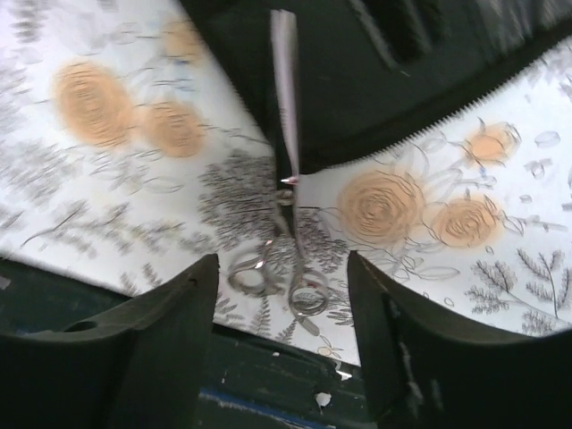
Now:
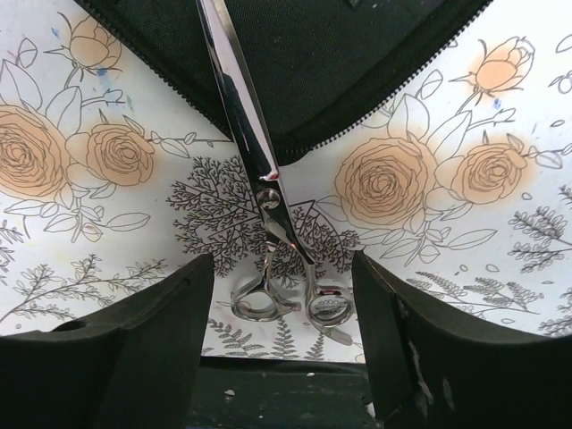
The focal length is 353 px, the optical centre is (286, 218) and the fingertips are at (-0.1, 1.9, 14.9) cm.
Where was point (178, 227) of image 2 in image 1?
[202, 200]
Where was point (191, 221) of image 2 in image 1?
[215, 198]
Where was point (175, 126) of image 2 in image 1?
[225, 120]
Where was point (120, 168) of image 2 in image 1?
[170, 141]
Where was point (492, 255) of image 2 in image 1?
[452, 291]
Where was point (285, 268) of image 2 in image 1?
[280, 257]
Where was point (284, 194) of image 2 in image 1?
[298, 197]
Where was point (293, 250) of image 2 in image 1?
[292, 244]
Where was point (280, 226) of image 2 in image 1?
[286, 221]
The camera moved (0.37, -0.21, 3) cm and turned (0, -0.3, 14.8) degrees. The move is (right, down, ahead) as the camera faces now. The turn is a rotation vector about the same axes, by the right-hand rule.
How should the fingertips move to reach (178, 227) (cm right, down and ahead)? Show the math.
Same point in image 1: (202, 200)
Lens distortion: small
With the camera's turn undone = (202, 200) rotated by (0, 0.3, -14.8) degrees = (202, 222)
Disparity in x = 202 − 178 = 24 px
Pixels from centre = 202 − 286 = -84 px
Depth = (focal length × move right − pixels from centre × move ahead) ÷ disparity = (353 × 0.37 − (-84) × 3) ÷ 24 = (130.61 − (-252)) ÷ 24 = 382.61 ÷ 24 = 15.9 cm
Right of the camera = (x − centre x) × depth ÷ focal length = (178 − 286) × 15.9 ÷ 353 = -4.9 cm
Down from the camera = (y − centre y) × depth ÷ focal length = (227 − 218) × 15.9 ÷ 353 = 0.4 cm
Offset = (right, down, depth) − fingertips = (-4.9, 0.4, 15.9) − (-0.1, 1.9, 14.9) = (-4.8, -1.5, 1.0) cm
Between the fingers? no
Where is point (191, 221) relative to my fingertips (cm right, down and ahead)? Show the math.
Same point in image 1: (215, 198)
Lens distortion: small
With the camera's turn undone = (215, 198) rotated by (0, 0.3, -14.8) degrees = (214, 217)
Disparity in x = 214 − 191 = 23 px
Pixels from centre = 214 − 286 = -72 px
Depth = (focal length × move right − pixels from centre × move ahead) ÷ disparity = (353 × 0.37 − (-72) × 3) ÷ 23 = (130.61 − (-216)) ÷ 23 = 346.61 ÷ 23 = 15.1 cm
Right of the camera = (x − centre x) × depth ÷ focal length = (191 − 286) × 15.1 ÷ 353 = -4.1 cm
Down from the camera = (y − centre y) × depth ÷ focal length = (221 − 218) × 15.1 ÷ 353 = 0.1 cm
Offset = (right, down, depth) − fingertips = (-4.1, 0.1, 15.1) − (-0.1, 1.9, 14.9) = (-4.0, -1.8, 0.2) cm
Between the fingers? maybe
